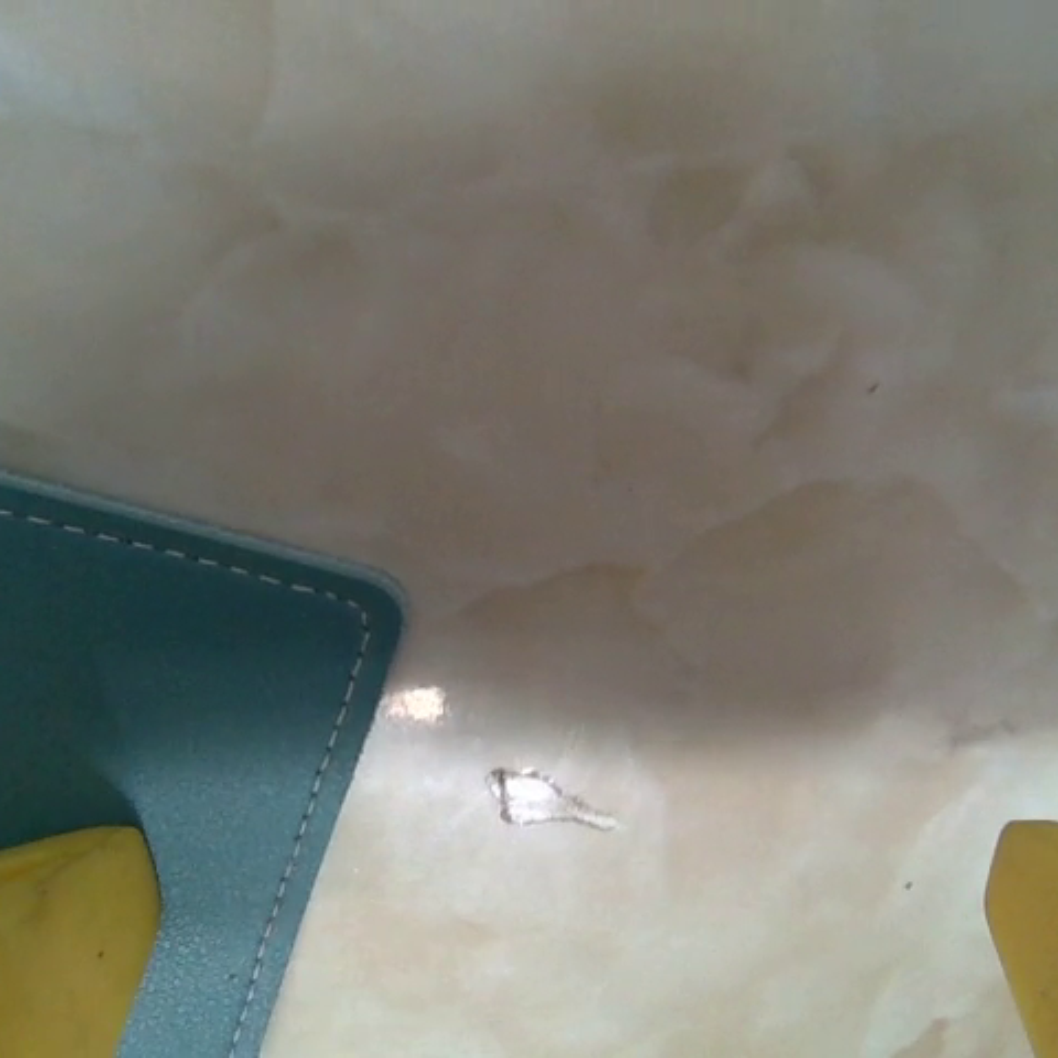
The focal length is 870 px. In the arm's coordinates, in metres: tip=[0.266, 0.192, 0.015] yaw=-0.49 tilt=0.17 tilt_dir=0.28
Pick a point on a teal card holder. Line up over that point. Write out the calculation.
Teal card holder: pixel (84, 662)
Going straight down, the gripper lands at: (562, 813)
Gap right in the image ≈ -0.047 m
Gap up in the image ≈ 0.025 m
Image right, in the arm's axes = (cos(yaw), sin(yaw)) = (cos(-0.49), sin(-0.49)) = (0.882, -0.471)
Image up, in the arm's axes = (-sin(yaw), cos(yaw)) = (0.471, 0.882)
Move = gap right × image right + gap up × image up = -0.047 × (0.882, -0.471) + 0.025 × (0.471, 0.882) = (-0.030, 0.044) m
Target = tip + move = (0.266, 0.192) + (-0.030, 0.044) = (0.236, 0.236) m
Distance to move = √((-0.030)² + 0.044²) = 0.053 m
Lined up before the move (within 0.02 m)? 0.053 ≥ 0.02, so no
